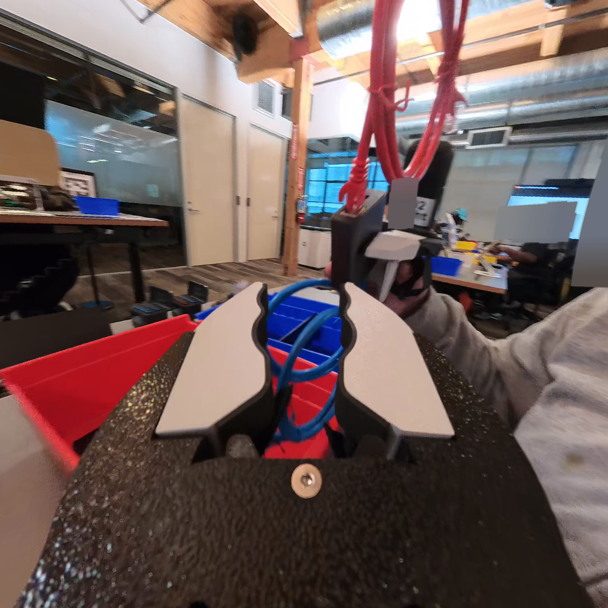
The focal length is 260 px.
[request] Tell me if the point at (574,112) is farther away than the point at (572,541). Reply YES or NO.
[reply] YES
[request] Distance of the point at (269,148) from the lens?
[reply] 4.89 meters
[request] What depth would a depth sensor at the camera report for the point at (556,186)?
[reply] 4.43 meters
[request] Find out if the point at (337,34) is farther than 4 meters from the camera
Reply YES or NO.
[reply] NO
[request] distance camera the point at (21,286)
[reply] 1.31 meters
[request] Camera distance of the point at (305,22)?
[reply] 3.12 meters
